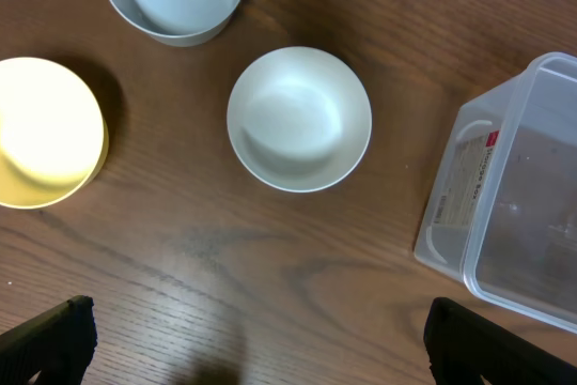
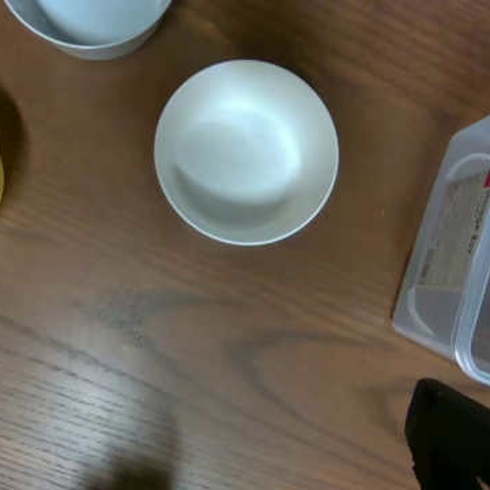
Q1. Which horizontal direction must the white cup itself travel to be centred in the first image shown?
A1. right

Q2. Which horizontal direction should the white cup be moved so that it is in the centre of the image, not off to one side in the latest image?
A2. right

